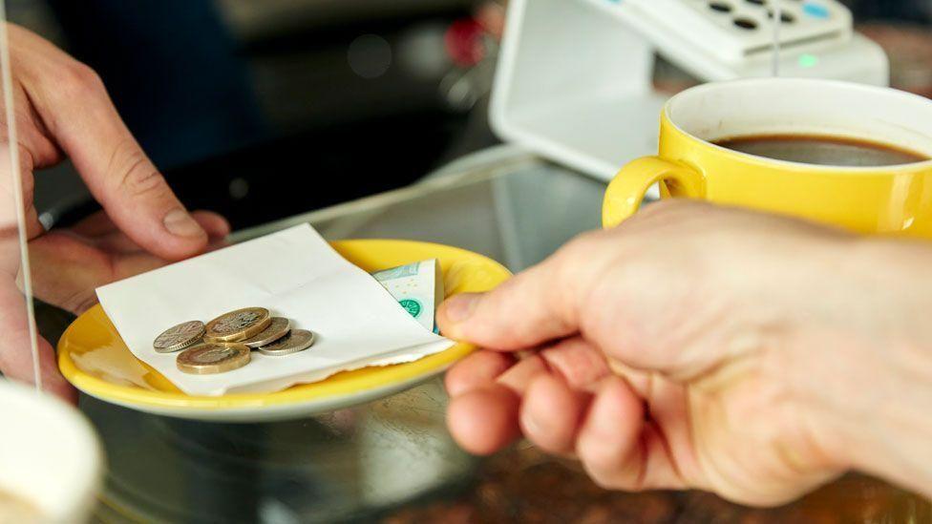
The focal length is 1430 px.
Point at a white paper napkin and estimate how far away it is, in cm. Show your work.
Pixel: (281, 290)
Opposite edges: (100, 302), (450, 342)
Size in the image = sqrt((450 - 100)^2 + (342 - 302)^2) = 352 px
Real size ≈ 11.8 cm
Distance from the camera = focal length * real size / size in the image = 1430 * 11.8 / 352 = 47.9 cm
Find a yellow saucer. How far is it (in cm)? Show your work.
Pixel: (341, 389)
Opposite edges: (81, 389), (509, 275)
Size in the image = sqrt((509 - 81)^2 + (389 - 275)^2) = 443 px
Real size ≈ 13.3 cm
Distance from the camera = focal length * real size / size in the image = 1430 * 13.3 / 443 = 42.9 cm
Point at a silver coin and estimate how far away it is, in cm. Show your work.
Pixel: (289, 344)
Opposite edges: (260, 352), (313, 336)
Size in the image = sqrt((313 - 260)^2 + (352 - 336)^2) = 55 px
Real size ≈ 1.8 cm
Distance from the camera = focal length * real size / size in the image = 1430 * 1.8 / 55 = 46.8 cm
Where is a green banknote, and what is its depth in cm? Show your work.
Pixel: (415, 289)
Opposite edges: (395, 267), (436, 330)
Size in the image = sqrt((436 - 395)^2 + (330 - 267)^2) = 75 px
Real size ≈ 2.6 cm
Distance from the camera = focal length * real size / size in the image = 1430 * 2.6 / 75 = 49.6 cm
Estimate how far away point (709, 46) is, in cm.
60.3
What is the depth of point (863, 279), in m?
0.374
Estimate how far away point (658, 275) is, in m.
0.399
